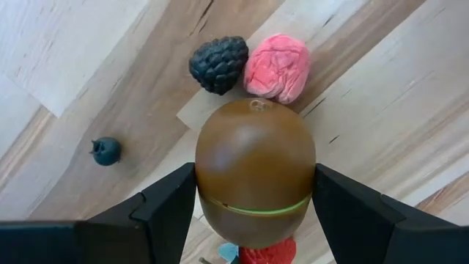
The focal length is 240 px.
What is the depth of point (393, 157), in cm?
12.8
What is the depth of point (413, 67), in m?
0.113
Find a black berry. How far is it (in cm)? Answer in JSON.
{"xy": [218, 63], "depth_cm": 10.1}
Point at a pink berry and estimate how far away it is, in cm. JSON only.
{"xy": [278, 66], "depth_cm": 10.1}
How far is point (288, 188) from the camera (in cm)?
9.0
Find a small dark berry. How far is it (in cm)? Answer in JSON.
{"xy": [106, 150], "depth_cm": 12.4}
